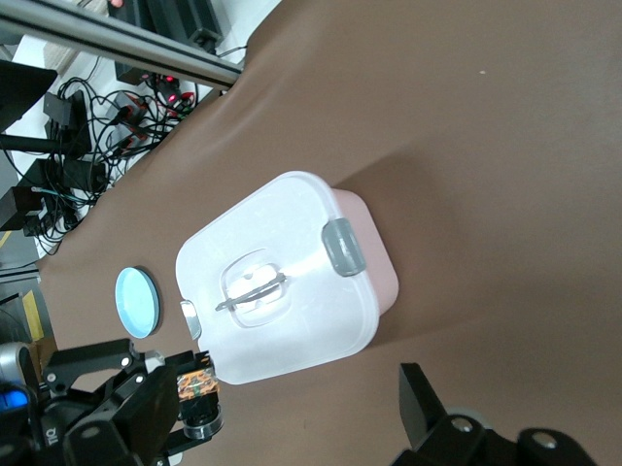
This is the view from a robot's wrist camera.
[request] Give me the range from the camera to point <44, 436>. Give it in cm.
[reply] approximately 29.4 cm
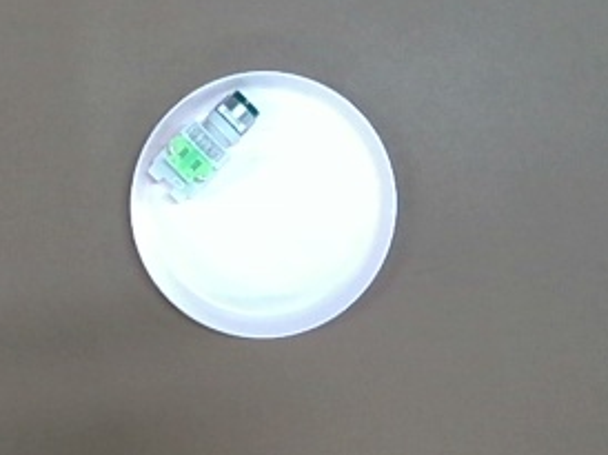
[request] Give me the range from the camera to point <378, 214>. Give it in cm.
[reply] approximately 61.6 cm
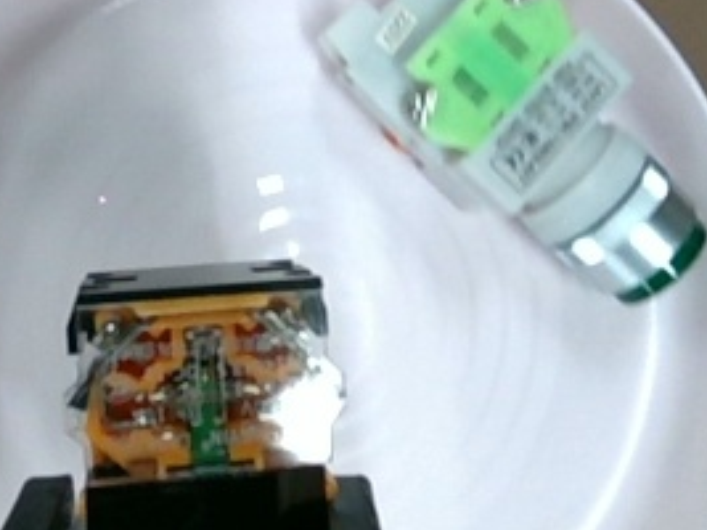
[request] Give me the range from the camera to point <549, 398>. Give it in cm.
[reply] approximately 22.6 cm
